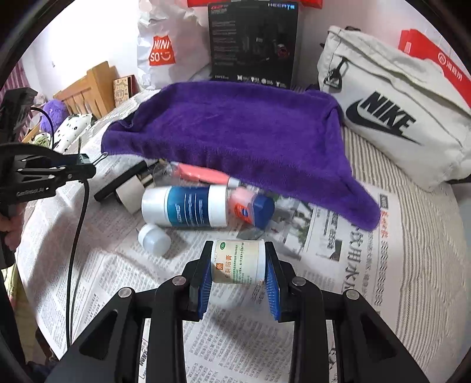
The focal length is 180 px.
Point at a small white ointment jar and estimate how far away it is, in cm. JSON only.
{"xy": [239, 261], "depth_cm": 9.5}
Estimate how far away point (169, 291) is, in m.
0.07
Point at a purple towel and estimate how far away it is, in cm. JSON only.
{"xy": [235, 130], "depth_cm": 25.1}
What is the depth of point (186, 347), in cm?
9.9
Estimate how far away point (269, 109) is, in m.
0.29
